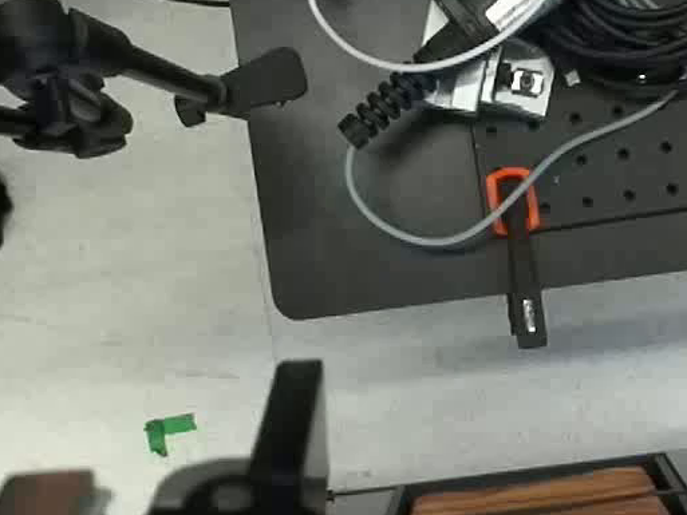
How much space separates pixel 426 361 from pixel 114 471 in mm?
488

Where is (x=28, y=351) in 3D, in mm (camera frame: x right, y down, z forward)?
(-453, 137, 1476)

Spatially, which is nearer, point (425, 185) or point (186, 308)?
point (425, 185)

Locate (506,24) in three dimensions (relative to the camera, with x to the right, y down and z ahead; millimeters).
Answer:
(92, -130, 548)

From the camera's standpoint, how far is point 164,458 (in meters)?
1.44

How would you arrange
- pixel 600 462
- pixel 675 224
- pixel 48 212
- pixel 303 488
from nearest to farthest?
pixel 303 488
pixel 675 224
pixel 600 462
pixel 48 212

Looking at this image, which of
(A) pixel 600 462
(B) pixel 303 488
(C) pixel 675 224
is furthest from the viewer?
(A) pixel 600 462

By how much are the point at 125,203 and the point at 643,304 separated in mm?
738

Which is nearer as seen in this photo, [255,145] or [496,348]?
[255,145]

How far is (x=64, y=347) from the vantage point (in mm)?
1465

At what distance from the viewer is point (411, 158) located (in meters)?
0.61

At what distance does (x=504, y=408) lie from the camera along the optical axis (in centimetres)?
133.7

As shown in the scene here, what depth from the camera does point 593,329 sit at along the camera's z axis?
130.7 cm

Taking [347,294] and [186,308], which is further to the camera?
[186,308]

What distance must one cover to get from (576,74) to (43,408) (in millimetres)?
1115

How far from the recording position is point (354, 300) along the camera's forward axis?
2.064ft

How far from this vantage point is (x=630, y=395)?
1300 millimetres

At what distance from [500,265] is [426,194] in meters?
0.06

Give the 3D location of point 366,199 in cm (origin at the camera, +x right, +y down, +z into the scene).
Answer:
(1.5, -3.6, 62.3)

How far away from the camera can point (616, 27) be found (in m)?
0.56

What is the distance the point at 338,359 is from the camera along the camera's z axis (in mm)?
1384

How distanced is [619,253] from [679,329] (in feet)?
2.48

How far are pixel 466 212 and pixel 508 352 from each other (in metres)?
0.76
